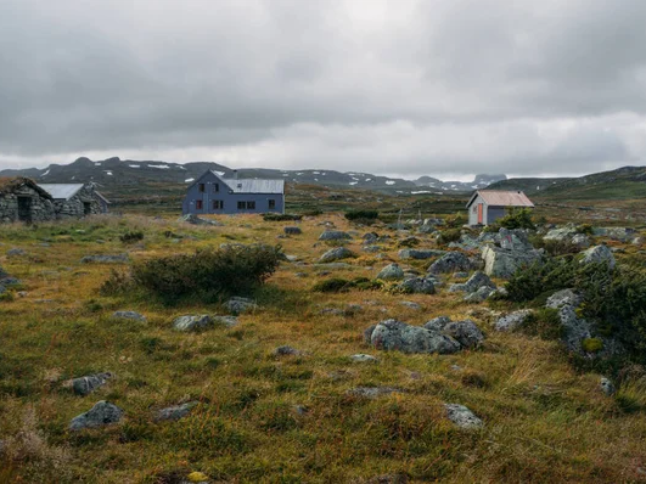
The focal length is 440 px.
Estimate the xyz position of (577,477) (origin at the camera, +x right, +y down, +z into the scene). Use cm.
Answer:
(288, 267, 499)

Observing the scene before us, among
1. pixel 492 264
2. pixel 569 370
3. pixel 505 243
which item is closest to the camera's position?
pixel 569 370

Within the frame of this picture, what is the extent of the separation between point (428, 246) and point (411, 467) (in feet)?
80.4

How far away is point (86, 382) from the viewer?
6780 millimetres

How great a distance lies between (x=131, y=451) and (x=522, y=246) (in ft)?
73.1

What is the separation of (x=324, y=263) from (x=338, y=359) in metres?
12.6

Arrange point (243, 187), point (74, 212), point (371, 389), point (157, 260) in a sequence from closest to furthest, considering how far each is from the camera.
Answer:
point (371, 389)
point (157, 260)
point (74, 212)
point (243, 187)

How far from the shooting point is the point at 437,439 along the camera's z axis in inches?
217

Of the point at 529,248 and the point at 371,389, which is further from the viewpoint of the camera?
the point at 529,248

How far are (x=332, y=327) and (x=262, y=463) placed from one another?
17.5 feet

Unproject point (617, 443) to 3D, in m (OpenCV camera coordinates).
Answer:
(3.83, 2.62, 5.74)

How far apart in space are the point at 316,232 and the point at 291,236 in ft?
12.3

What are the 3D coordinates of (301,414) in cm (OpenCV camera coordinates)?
(-30, 237, 602)

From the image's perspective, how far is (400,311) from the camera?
1143 centimetres

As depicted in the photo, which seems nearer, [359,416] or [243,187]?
[359,416]

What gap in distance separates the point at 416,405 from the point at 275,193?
194 feet

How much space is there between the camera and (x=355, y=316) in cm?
1111

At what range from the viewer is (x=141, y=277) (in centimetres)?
1247

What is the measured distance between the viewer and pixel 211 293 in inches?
485

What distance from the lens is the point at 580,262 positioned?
1316 cm

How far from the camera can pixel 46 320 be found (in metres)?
9.86

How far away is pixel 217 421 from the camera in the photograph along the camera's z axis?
18.8ft

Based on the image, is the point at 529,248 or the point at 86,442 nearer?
the point at 86,442
